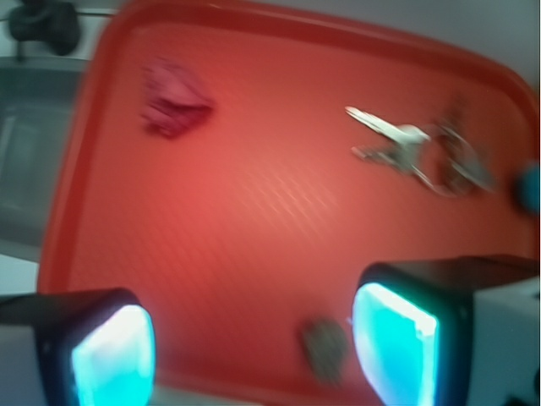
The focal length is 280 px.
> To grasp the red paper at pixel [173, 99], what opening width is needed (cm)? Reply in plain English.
Approximately 5 centimetres.
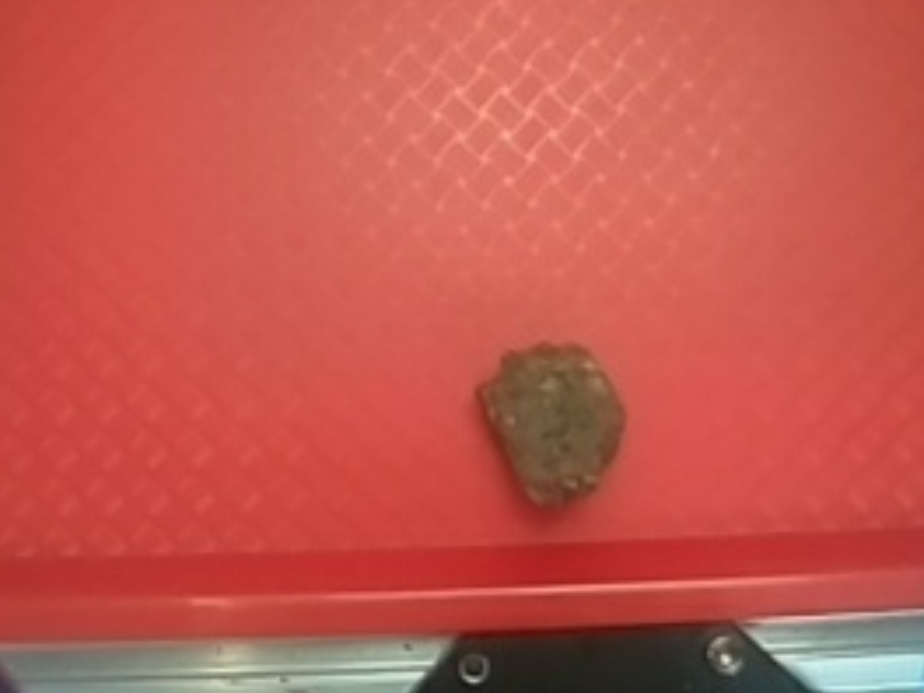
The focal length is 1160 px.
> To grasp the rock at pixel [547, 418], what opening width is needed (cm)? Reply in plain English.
Approximately 3 centimetres.
